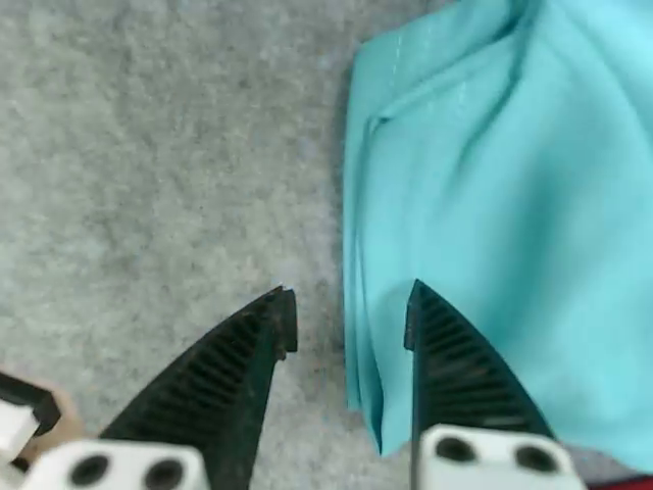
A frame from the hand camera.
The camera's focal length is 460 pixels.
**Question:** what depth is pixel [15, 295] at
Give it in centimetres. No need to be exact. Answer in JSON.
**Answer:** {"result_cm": 14}

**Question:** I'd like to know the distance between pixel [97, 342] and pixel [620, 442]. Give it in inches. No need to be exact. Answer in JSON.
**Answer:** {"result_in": 7}

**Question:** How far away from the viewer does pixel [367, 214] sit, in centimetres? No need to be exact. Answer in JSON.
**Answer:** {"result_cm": 13}

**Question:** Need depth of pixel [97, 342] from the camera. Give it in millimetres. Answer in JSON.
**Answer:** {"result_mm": 151}

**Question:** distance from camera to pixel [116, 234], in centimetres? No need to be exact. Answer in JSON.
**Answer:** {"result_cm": 13}

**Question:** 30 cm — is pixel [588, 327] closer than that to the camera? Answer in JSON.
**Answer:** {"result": true}

